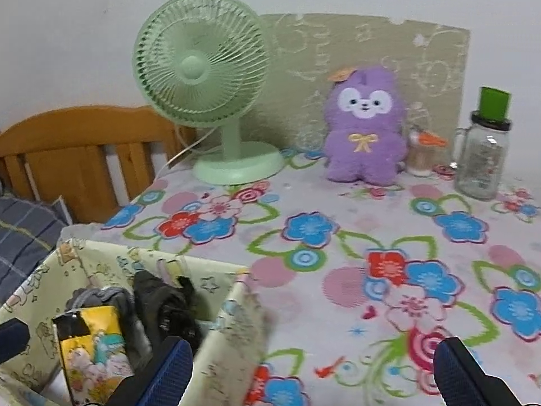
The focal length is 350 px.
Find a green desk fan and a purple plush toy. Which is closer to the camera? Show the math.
Green desk fan: at (200, 52), depth: about 40.6 cm
Purple plush toy: at (366, 107), depth: about 54.1 cm
Comparison: 40.6 < 54.1
Answer: green desk fan
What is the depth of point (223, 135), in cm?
58.7
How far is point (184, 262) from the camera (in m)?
0.252
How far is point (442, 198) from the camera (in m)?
0.536
